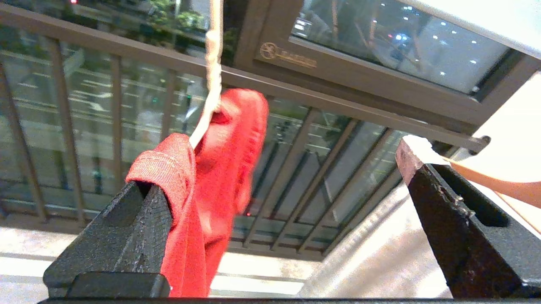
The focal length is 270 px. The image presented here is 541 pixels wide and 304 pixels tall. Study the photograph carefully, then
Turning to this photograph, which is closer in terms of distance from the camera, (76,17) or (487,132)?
(76,17)

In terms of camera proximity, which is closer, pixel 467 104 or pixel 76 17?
pixel 76 17

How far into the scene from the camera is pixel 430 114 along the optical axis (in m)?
0.84

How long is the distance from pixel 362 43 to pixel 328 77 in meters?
0.12

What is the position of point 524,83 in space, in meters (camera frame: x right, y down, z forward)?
(0.753, -0.211, 0.794)

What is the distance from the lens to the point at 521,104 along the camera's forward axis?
806mm

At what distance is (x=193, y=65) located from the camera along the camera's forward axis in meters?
0.65

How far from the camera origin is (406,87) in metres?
0.78

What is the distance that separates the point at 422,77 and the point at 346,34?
0.921 feet

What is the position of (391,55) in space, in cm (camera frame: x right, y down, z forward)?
(33.2, -27.4, 74.3)

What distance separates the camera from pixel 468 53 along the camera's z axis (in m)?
0.76

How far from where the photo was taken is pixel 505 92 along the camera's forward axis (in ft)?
2.63

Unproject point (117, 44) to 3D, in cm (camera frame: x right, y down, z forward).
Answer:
(-34.2, -24.7, 60.5)

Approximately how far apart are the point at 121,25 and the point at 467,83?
0.96 m

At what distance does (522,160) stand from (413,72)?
42.5cm

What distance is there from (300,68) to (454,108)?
1.676ft

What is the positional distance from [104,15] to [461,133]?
107.4cm

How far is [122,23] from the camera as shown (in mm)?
616

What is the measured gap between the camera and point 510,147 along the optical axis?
0.83 metres

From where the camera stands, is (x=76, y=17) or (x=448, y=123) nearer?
(x=76, y=17)

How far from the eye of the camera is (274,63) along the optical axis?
2.313 feet
